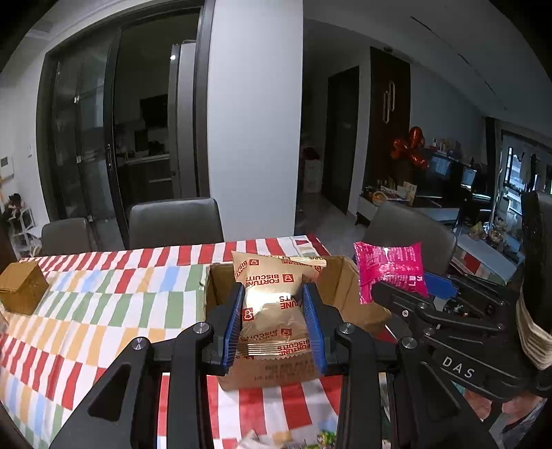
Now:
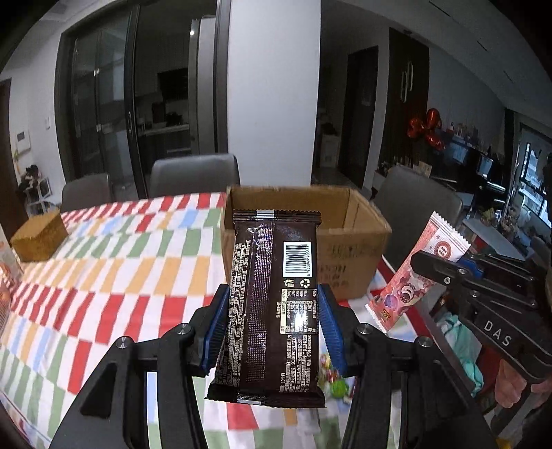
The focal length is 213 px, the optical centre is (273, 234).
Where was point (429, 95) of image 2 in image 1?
[410, 113]
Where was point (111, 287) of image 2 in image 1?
[97, 360]
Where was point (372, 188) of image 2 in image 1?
[357, 212]
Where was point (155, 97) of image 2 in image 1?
[137, 125]
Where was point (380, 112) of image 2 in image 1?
[362, 135]
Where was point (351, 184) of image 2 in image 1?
[336, 210]
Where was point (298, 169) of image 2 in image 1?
[282, 201]
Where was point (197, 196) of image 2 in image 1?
[177, 249]
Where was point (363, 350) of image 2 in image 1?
on the gripper
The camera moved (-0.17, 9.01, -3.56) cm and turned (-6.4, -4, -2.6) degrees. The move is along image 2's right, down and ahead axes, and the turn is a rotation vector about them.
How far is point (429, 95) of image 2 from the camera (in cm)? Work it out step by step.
Same point in image 1: (410, 113)
Lens distortion: too large to triangulate
Depth ≈ 170.2 cm
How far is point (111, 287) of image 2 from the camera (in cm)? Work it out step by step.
Same point in image 1: (97, 360)
Lens distortion: too large to triangulate
Depth ≈ 33.4 cm
